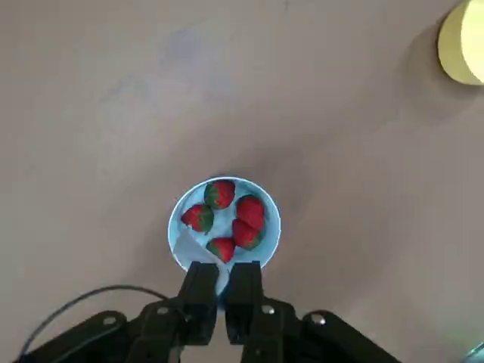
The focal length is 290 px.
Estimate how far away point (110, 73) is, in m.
0.304
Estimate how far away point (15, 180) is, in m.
0.308
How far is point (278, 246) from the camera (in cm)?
37.4
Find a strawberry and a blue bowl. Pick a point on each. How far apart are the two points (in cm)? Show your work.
Strawberry: at (219, 196), depth ≈ 31.3 cm
Blue bowl: at (262, 252), depth ≈ 33.0 cm
Offset in the image plane ≈ 8.0 cm
Depth offset = 33.0 - 31.3 = 1.7 cm
Distance = √(offset in the image plane² + depth offset²) = √(8.0² + 1.7²) = 8.2 cm
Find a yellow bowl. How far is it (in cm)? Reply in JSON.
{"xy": [461, 37], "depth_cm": 31.2}
